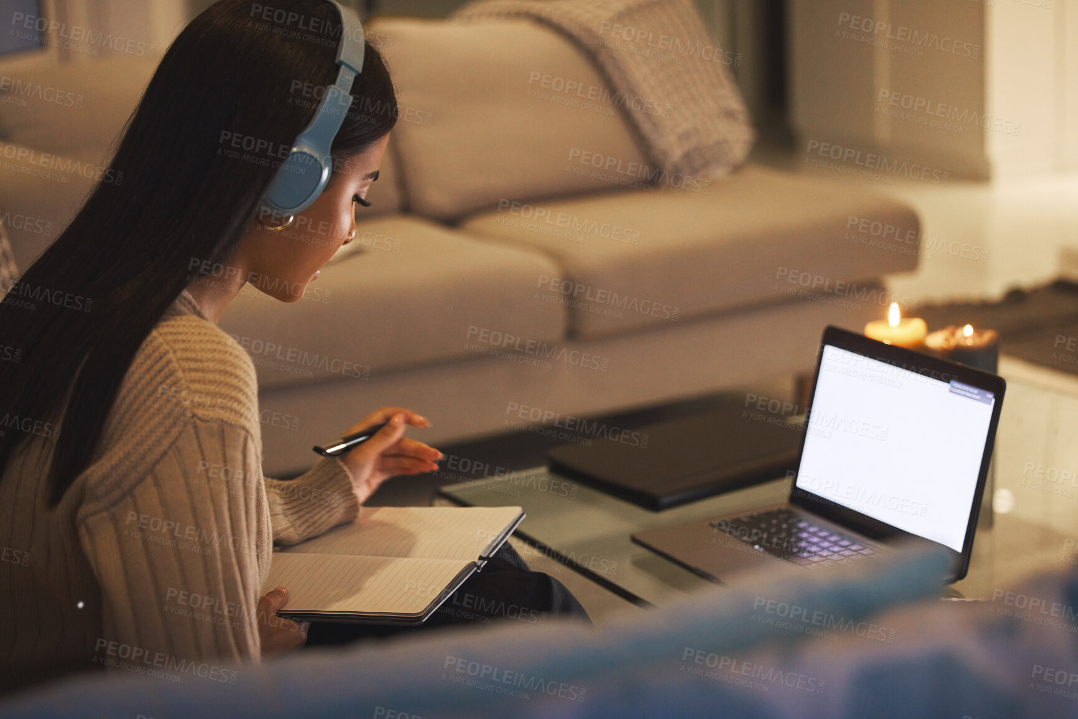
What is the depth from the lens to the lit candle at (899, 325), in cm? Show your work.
Edge pixels: (871, 321), (920, 345)
True size parallel to the image plane ≈ 6.5 cm
Size in the image = √((920 − 871)² + (345 − 321)²) = 55 px
Focal length ≈ 3050 px
Distance from the camera = focal length × true size / size in the image = 3050 × 6.5 / 55 = 360.5 cm
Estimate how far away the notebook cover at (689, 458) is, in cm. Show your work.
Edge pixels: (570, 479), (798, 426)
True size parallel to the image plane ≈ 28.7 cm
Size in the image = √((798 − 570)² + (479 − 426)²) = 234 px
Distance from the camera = focal length × true size / size in the image = 3050 × 28.7 / 234 = 374.1 cm
